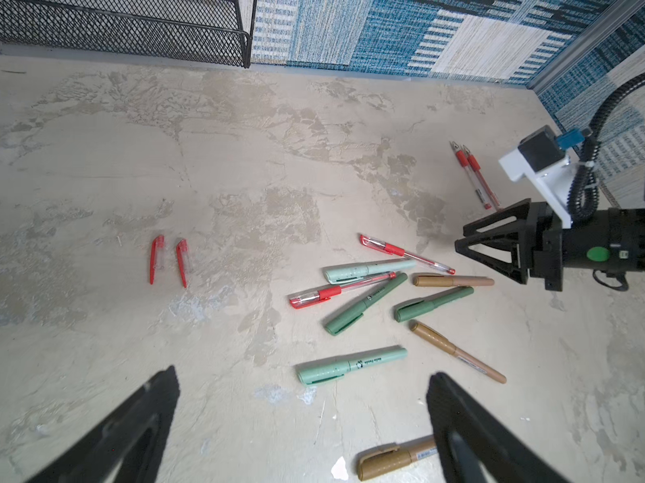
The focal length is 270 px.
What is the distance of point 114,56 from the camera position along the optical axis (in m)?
0.365

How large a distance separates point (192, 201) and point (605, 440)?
61.3cm

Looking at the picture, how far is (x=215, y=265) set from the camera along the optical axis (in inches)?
12.09

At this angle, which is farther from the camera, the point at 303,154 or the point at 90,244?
the point at 303,154

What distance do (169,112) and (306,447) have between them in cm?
42.3

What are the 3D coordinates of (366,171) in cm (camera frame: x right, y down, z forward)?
(6.7, -10.7, 43.8)

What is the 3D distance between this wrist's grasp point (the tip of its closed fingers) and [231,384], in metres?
0.213

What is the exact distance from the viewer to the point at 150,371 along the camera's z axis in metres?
0.252

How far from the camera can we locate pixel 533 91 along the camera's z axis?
752 mm

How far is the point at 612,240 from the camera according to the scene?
0.276 meters

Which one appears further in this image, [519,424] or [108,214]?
[519,424]

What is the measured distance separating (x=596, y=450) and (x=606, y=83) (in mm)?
702

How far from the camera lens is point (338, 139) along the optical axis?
44.5cm

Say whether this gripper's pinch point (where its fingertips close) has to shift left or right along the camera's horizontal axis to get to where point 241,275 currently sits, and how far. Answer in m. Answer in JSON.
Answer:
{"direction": "left", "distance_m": 0.088}

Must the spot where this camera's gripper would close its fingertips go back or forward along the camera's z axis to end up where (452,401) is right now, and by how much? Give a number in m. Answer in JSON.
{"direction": "back", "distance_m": 0.018}

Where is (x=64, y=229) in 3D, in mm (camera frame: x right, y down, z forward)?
(-276, -12, 268)

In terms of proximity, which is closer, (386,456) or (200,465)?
(200,465)

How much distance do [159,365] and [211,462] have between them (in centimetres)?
9.5

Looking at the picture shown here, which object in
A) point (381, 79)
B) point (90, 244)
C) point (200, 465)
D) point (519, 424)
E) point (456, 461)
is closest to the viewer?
point (456, 461)

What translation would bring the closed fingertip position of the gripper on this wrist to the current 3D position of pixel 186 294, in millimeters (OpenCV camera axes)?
(-140, 5, 191)

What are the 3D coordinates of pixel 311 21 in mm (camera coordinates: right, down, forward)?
(-19, -350, 449)

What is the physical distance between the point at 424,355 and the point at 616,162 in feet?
2.224

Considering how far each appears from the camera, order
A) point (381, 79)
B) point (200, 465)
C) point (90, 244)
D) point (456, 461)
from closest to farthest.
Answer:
point (456, 461), point (200, 465), point (90, 244), point (381, 79)

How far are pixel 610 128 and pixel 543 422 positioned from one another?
647mm

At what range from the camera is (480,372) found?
37.2 centimetres

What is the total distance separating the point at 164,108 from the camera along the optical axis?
1.184 feet

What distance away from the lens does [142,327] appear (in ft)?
0.859
